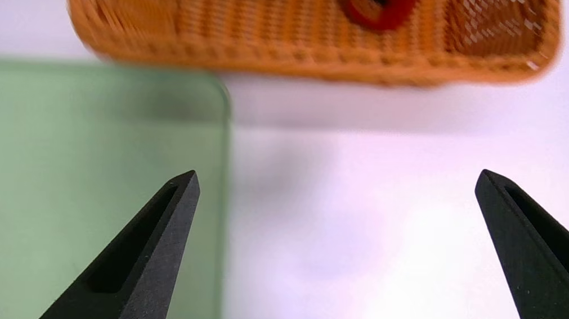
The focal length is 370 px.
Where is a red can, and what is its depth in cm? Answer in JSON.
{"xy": [377, 10], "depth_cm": 26.5}
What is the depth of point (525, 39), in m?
0.237
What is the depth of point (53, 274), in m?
0.260
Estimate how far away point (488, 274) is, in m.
0.294
